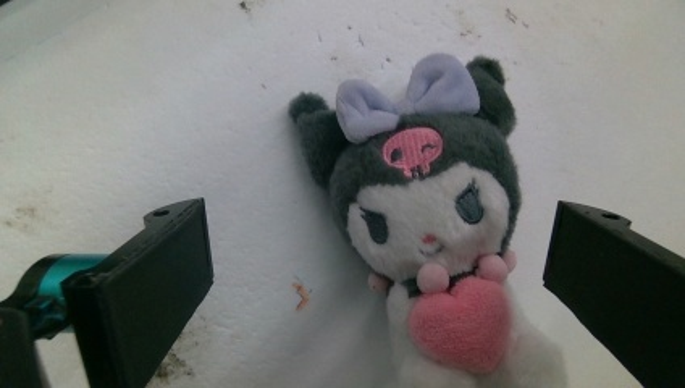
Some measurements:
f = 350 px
Query: For this photo, is the plush doll @ (x=428, y=225) or the spot at (x=579, y=361) closer to the camera?
Result: the plush doll @ (x=428, y=225)
Query: Determine the distance from the plush doll @ (x=428, y=225) to the spot at (x=67, y=351). Round it.
Result: about 12 centimeters
Query: How far back from the lens is the spot at (x=605, y=228)? Round it.
Result: about 8 centimeters
Query: Estimate the camera's range to the spot at (x=133, y=97). Round it.
Result: about 15 centimeters
Query: Estimate the distance between the camera and the spot at (x=346, y=78). Round it.
Result: about 17 centimeters
Query: Range to the spot at (x=351, y=209)? Round it.
Result: about 12 centimeters
Query: depth of the spot at (x=249, y=220)
Round it.
Result: about 15 centimeters
Query: What's the depth of the spot at (x=67, y=351) in this frame? Round it.
Result: about 11 centimeters
